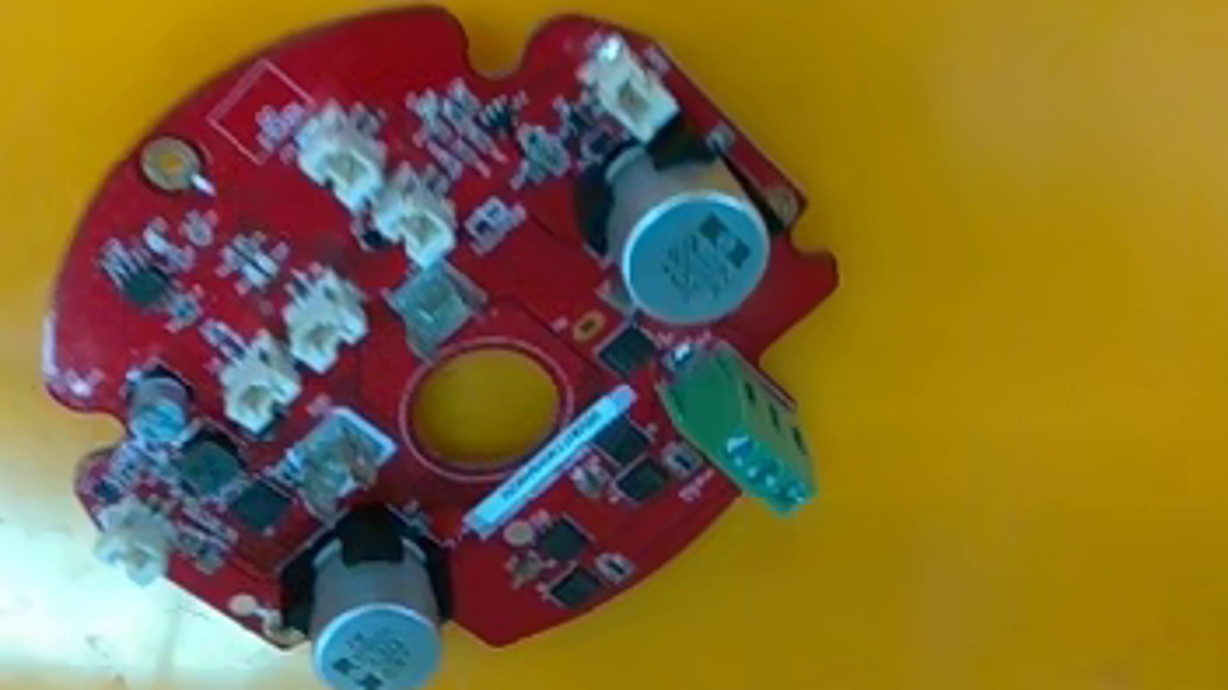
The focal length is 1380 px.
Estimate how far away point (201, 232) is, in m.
0.16
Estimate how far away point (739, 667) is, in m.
0.19
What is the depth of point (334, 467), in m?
0.17
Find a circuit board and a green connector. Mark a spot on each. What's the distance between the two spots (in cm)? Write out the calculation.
Circuit board: pixel (260, 309), depth ≈ 16.3 cm
Green connector: pixel (722, 401), depth ≈ 16.2 cm
Offset in the image plane ≈ 5.5 cm
Depth offset = 16.3 − 16.2 = 0.1 cm
Straight-line distance = √(offset in the image plane² + depth offset²) = √(5.5² + 0.1²) = 5.5 cm
